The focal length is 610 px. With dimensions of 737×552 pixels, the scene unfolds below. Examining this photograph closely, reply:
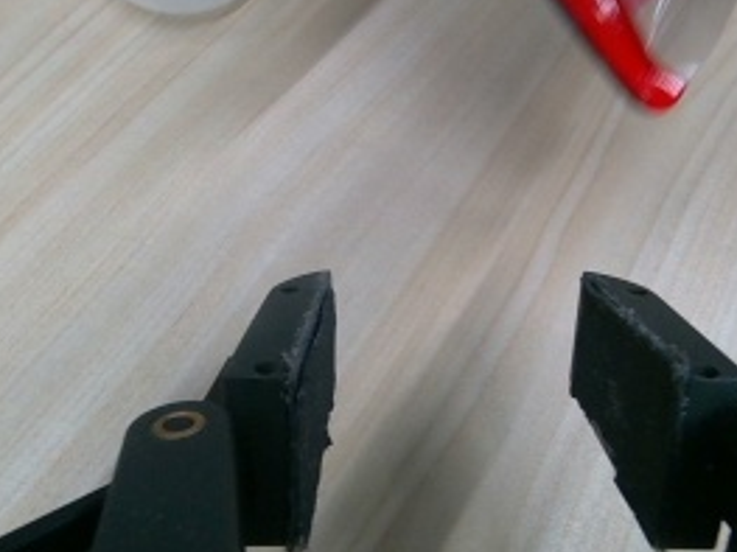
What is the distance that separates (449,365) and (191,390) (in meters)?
0.057

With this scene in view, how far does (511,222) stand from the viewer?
0.507 ft

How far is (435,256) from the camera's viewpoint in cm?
14.9

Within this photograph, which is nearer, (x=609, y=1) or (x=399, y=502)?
(x=399, y=502)

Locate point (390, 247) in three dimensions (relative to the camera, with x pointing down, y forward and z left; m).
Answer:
(-0.007, 0.150, -0.006)

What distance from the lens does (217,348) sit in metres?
0.137

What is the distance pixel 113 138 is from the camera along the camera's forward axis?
15.8 centimetres

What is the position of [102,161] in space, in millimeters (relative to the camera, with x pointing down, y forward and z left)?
(-28, 155, 66)

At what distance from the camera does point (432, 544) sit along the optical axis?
0.402ft

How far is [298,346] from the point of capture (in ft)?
0.258

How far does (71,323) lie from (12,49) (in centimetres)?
8.2

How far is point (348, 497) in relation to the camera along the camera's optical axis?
126 millimetres

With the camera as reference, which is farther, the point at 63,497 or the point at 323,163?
the point at 323,163

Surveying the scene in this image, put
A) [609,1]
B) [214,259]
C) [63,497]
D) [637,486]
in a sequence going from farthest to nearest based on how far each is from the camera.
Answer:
[609,1]
[214,259]
[63,497]
[637,486]

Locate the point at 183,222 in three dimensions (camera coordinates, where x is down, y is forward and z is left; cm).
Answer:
(-1.3, 14.9, 4.4)

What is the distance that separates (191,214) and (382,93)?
0.061m

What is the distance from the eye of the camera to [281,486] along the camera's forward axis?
7.3cm

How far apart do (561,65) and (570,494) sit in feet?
0.396

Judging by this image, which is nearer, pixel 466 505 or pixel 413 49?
pixel 466 505

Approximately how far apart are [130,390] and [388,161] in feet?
0.272

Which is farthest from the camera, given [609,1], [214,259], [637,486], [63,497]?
[609,1]

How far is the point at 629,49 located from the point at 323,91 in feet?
0.291

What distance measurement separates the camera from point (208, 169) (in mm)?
156
